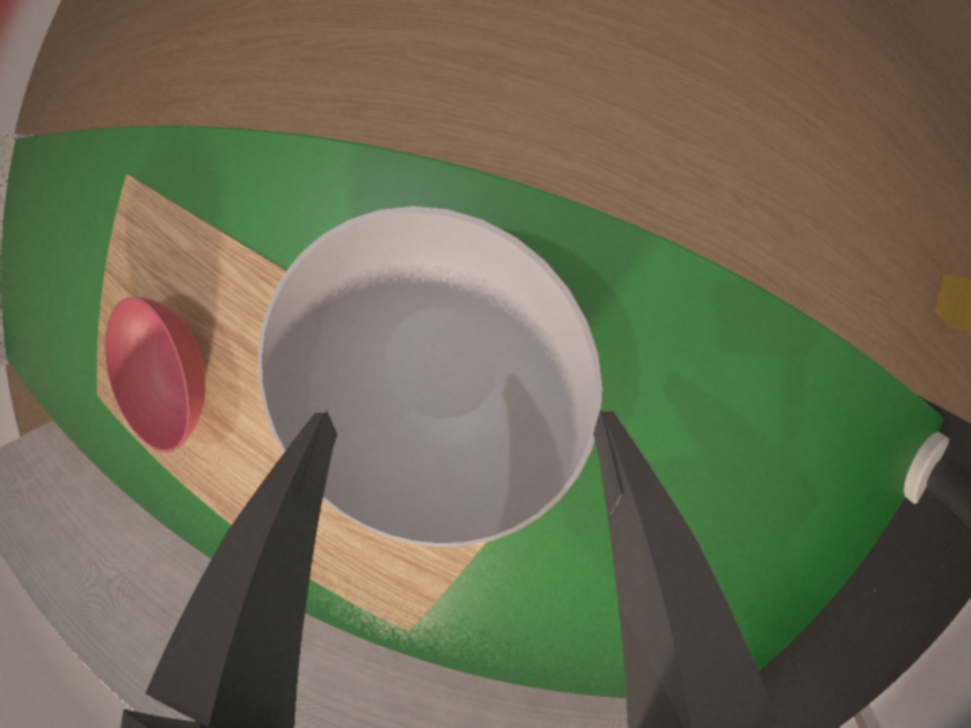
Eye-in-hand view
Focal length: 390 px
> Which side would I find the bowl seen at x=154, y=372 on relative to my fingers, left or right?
left
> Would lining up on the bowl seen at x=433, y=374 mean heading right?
no
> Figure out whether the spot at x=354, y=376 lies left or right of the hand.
left
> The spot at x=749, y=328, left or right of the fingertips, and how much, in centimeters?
19.6 cm right
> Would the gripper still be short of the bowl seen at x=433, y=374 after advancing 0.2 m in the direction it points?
no
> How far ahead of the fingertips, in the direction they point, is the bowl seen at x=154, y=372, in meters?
0.130 m
